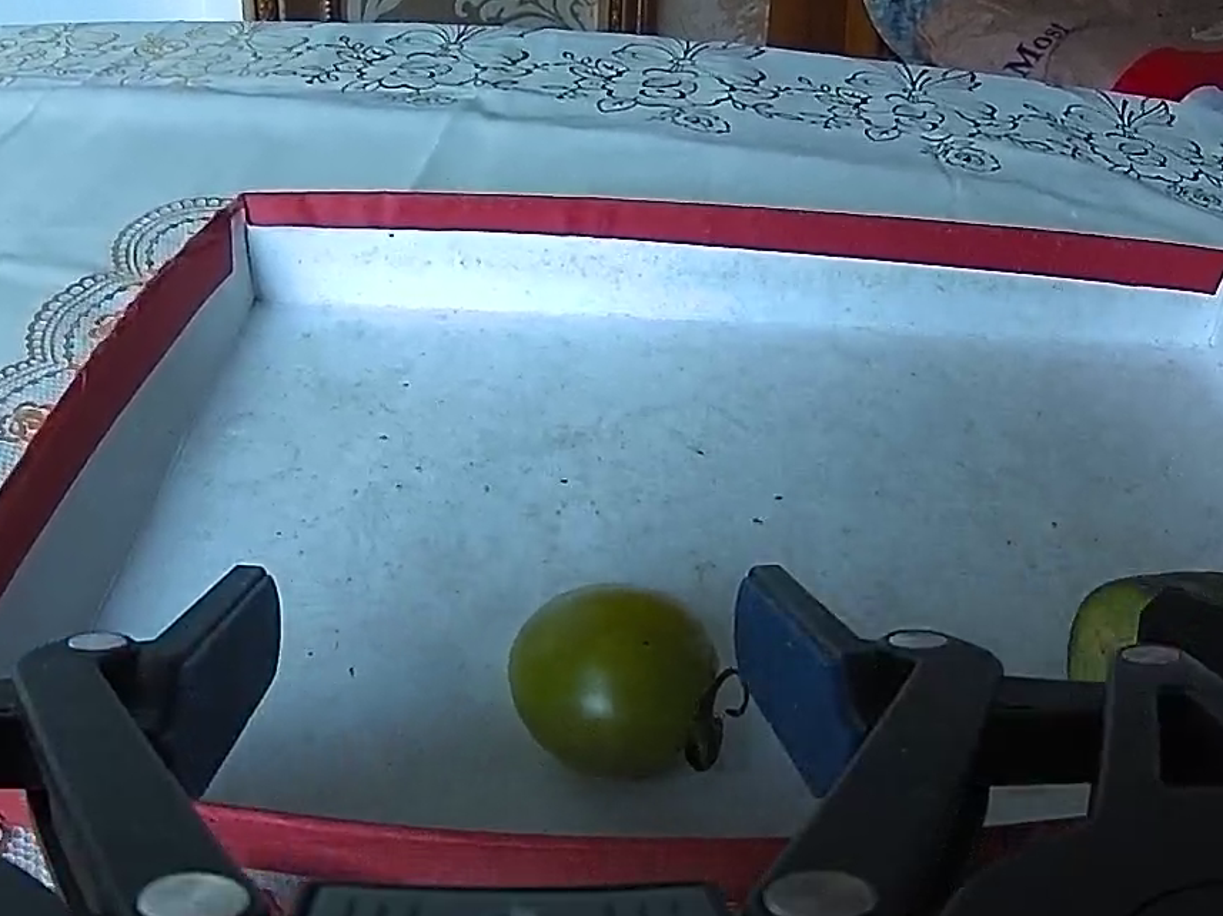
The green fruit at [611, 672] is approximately 33 mm in width.
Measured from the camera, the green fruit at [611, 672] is 165 mm away.
